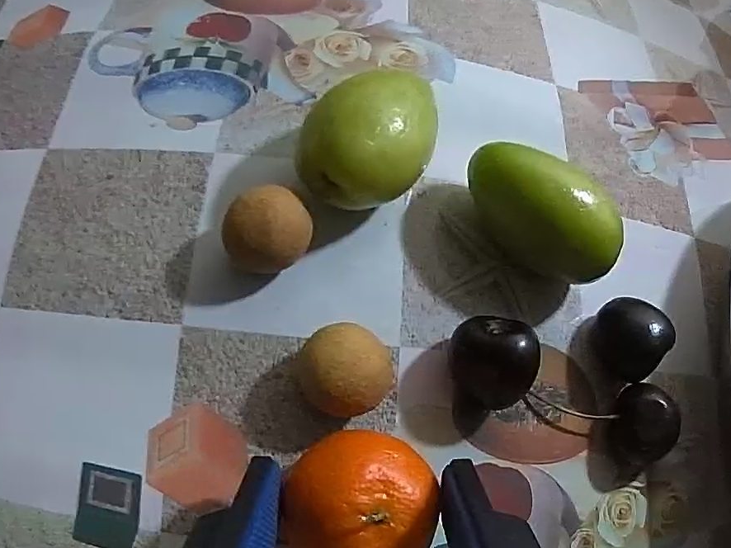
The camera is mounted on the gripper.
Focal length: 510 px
Question: Starting a slow upward pan at the bottom of the picture, which would a viewer see before the other: the small tan round fruit near (344, 365) or the orange near (357, 495)?
Answer: The orange

Question: If the photo were rotated 180 degrees, which side of the green fruit near (541, 208) would the orange near (357, 495) be on, left or right?
Answer: Right

Question: If y counts upward from the bottom of the image, does min(y of the green fruit near (541, 208), y of the small tan round fruit near (344, 365)) equal the y of the green fruit near (541, 208)?
Answer: No

Question: Explaining to a person looking back at the camera: is the orange near (357, 495) on their right or left relative to the green fruit near (541, 208)?
Answer: Right

